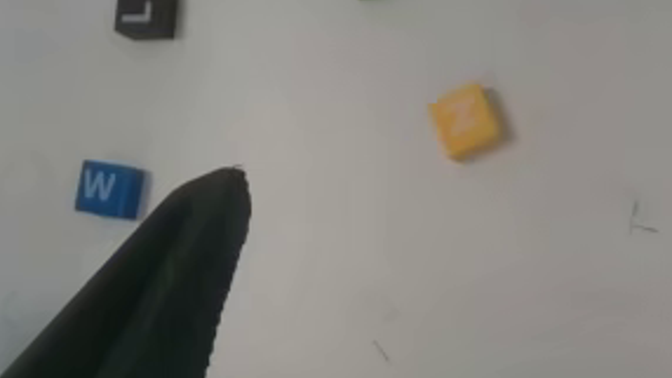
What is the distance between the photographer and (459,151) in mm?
380

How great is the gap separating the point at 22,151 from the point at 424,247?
0.833 feet

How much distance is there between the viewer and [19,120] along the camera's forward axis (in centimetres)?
49.6

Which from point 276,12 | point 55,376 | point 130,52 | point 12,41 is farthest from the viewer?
point 12,41

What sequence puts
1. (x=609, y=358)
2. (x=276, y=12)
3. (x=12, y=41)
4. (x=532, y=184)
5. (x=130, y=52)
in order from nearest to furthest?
(x=609, y=358) → (x=532, y=184) → (x=276, y=12) → (x=130, y=52) → (x=12, y=41)

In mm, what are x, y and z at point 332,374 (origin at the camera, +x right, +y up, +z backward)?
(-1, -98, -404)

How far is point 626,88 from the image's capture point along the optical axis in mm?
369

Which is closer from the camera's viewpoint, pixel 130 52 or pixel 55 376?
pixel 55 376

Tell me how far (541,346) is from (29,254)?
0.303 metres

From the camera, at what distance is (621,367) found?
0.351 m

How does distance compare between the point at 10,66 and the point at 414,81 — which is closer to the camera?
the point at 414,81

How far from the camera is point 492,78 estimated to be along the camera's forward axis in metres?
0.394

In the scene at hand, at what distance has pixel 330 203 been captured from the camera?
1.369ft

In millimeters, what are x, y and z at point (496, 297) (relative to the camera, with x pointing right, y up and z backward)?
(82, -55, -378)

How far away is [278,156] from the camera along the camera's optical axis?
432mm

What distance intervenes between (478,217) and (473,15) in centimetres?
10.7

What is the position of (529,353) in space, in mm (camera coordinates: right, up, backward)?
(97, -82, -368)

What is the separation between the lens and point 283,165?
0.430m

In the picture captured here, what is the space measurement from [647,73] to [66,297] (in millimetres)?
346

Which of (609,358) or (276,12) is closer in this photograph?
(609,358)

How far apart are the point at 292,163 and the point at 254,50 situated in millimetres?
69

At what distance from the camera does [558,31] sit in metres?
0.385

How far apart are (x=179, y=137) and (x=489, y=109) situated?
0.181 meters
